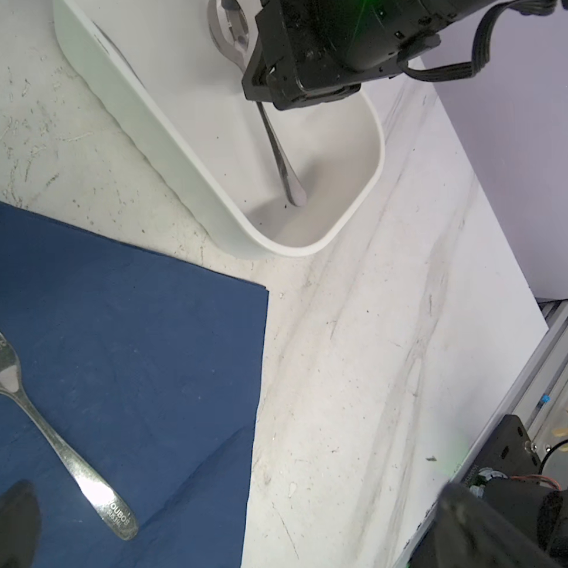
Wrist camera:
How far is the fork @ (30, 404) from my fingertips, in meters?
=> 0.177 meters
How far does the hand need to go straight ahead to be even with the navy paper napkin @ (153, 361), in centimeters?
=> 15.2 centimeters
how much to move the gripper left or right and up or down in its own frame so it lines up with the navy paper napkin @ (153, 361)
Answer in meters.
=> left 0.056 meters; down 0.075 meters
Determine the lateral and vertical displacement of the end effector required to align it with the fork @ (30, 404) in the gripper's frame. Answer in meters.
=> left 0.118 meters; down 0.071 meters
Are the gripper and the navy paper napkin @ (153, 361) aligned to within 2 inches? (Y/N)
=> N
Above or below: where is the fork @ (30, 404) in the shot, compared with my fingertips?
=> above
